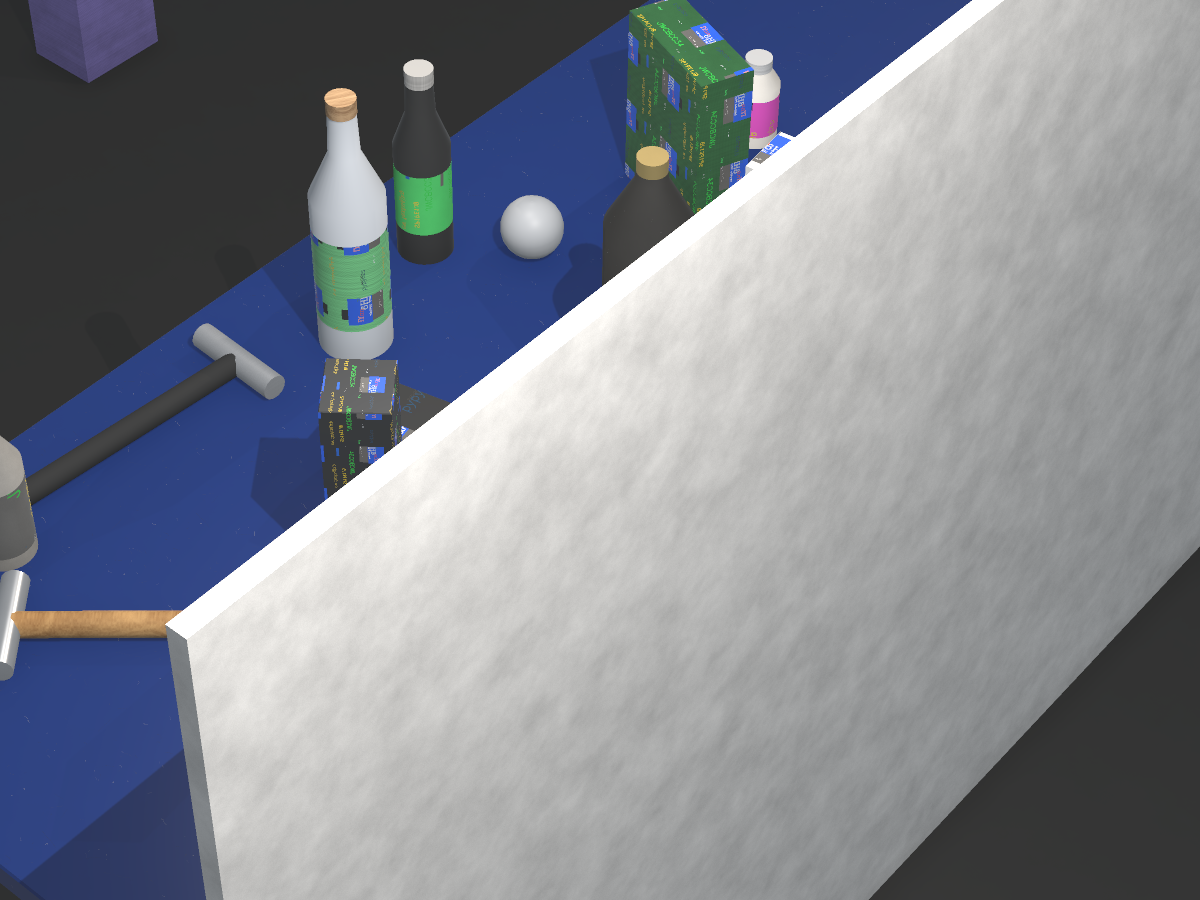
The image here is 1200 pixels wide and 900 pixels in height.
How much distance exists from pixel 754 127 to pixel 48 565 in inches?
36.82

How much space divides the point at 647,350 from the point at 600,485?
0.119 metres

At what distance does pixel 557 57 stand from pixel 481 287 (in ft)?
5.303

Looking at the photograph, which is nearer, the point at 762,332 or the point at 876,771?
the point at 762,332

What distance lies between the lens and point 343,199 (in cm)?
253.6

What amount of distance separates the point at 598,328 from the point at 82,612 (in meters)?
0.682

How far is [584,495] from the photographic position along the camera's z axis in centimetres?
206.0

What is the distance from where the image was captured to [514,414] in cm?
191.4

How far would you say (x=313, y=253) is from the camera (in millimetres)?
2603

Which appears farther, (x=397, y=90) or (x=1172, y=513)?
(x=397, y=90)

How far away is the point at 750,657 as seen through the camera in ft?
8.143

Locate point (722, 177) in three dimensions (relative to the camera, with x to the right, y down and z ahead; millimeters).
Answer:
(127, -283, 2754)

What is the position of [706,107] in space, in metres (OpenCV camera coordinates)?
(0.107, -0.346, 2.676)

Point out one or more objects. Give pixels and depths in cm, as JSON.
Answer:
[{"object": "box", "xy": [687, 100], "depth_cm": 269.3}, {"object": "bottle", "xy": [349, 241], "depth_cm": 256.3}]

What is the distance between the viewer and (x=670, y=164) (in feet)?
9.126

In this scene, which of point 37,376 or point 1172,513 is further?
point 37,376

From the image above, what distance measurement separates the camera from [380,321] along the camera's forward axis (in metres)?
2.651

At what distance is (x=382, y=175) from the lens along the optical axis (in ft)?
13.379
